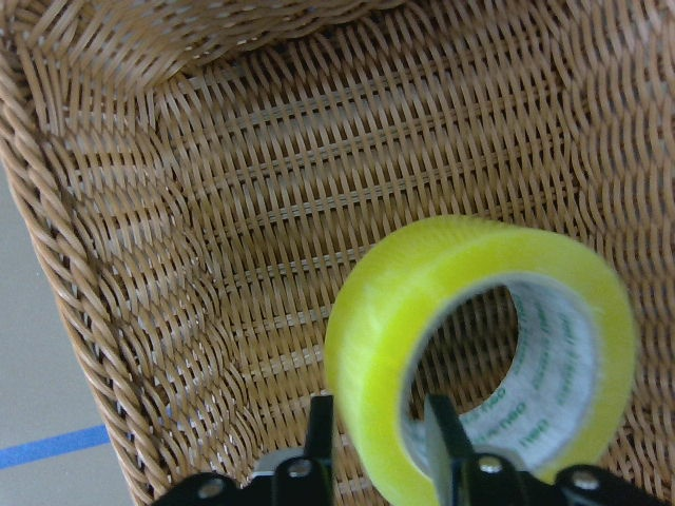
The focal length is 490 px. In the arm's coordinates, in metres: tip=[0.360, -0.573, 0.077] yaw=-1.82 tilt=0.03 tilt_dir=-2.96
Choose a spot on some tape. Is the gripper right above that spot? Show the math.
Tape: pixel (554, 411)
Spot straight below the gripper: (378, 429)
Error right in the image ≈ 0.077 m
Error up in the image ≈ -0.014 m, ignoring height (the point only appears above the landing spot because of the viewpoint)
Image right, in the arm's axes = (cos(yaw), sin(yaw)) = (cos(-1.82), sin(-1.82)) = (-0.247, -0.969)
Image up, in the arm's axes = (-sin(yaw), cos(yaw)) = (0.969, -0.247)
Move = error right × image right + error up × image up = 0.077 × (-0.247, -0.969) + (-0.014) × (0.969, -0.247) = (-0.033, -0.071) m
New position = tip + move = (0.360, -0.573) + (-0.033, -0.071) = (0.327, -0.644) m
Length of the move = √((-0.033)² + (-0.071)²) = 0.078 m
Lined up (within 0.02 m)? 0.078 ≥ 0.02, so no
